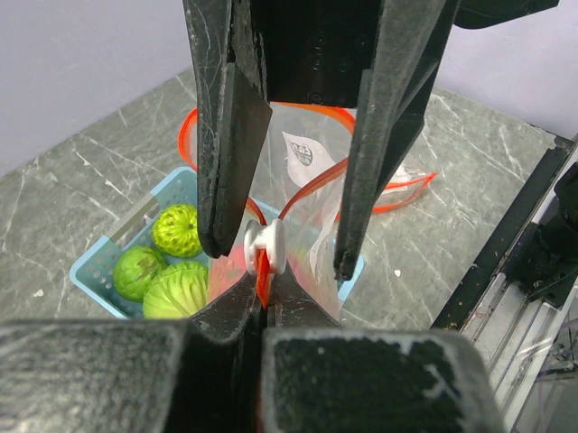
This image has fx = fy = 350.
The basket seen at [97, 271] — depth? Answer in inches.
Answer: 17.4 inches
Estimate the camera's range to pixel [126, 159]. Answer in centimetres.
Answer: 63.8 centimetres
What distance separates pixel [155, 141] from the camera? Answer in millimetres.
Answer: 663 millimetres
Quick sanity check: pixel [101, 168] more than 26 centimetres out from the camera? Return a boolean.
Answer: true
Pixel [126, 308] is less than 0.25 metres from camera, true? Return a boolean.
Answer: false
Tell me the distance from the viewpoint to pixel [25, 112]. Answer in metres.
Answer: 0.600 metres
